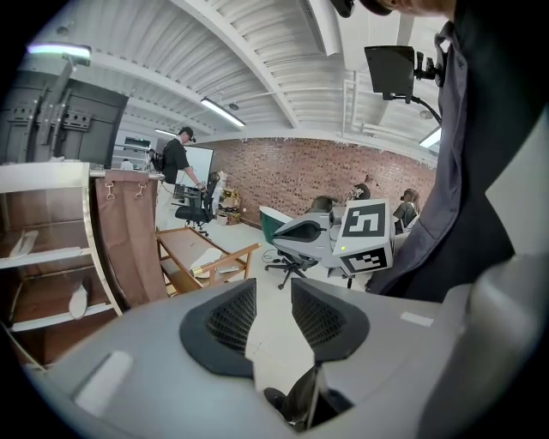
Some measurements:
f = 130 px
person (x, y)	(179, 163)
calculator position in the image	not in this picture
distance from pixel (263, 126) to pixel (268, 124)	0.14 m
pixel (296, 141) camera depth	3.06 m
